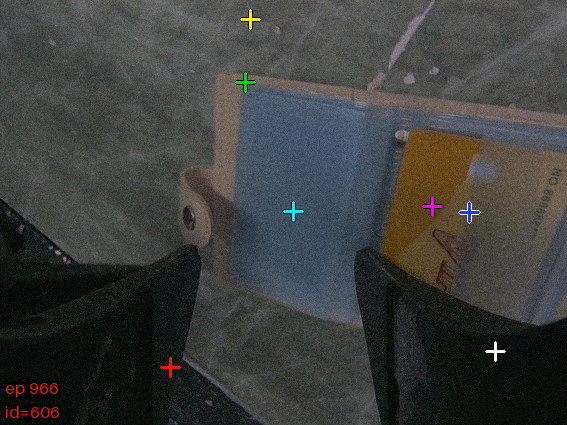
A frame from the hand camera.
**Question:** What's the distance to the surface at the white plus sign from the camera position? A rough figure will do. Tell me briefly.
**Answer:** Roughly 2 inches from the viewpoint.

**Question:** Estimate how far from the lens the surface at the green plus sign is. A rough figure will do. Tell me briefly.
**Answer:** Its depth is about 6 inches.

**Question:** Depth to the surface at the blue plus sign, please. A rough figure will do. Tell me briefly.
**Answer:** It's roughly 5 inches from the lens.

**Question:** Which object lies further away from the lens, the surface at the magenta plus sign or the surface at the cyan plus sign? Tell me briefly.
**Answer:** Farther: the surface at the cyan plus sign

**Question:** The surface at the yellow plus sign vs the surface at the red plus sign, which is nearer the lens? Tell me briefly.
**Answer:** The closer one is the surface at the red plus sign.

